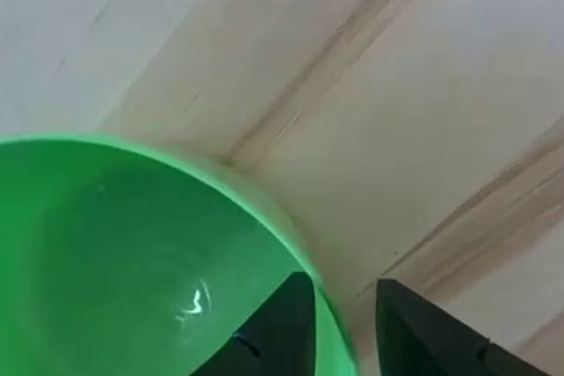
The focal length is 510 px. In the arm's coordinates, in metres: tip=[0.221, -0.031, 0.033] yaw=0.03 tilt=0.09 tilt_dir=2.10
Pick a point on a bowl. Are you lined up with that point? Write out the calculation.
Bowl: at (72, 258)
Spot straight below the gripper: (343, 245)
Error right in the picture ≈ -0.078 m
Error up in the picture ≈ -0.005 m
Picture right, in the arm's axes = (cos(yaw), sin(yaw)) = (cos(0.03), sin(0.03)) = (1.000, 0.030)
Picture up, in the arm's axes = (-sin(yaw), cos(yaw)) = (-0.030, 1.000)
Move = error right * picture right + error up * picture up = -0.078 * (1.000, 0.030) + (-0.005) * (-0.030, 1.000) = (-0.078, -0.007) m
Target = tip + move = (0.221, -0.031) + (-0.078, -0.007) = (0.143, -0.038) m
Distance to move = sqrt((-0.078)^2 + (-0.007)^2) = 0.078 m
Lined up (within 0.02 m)? 0.078 >= 0.02, so no
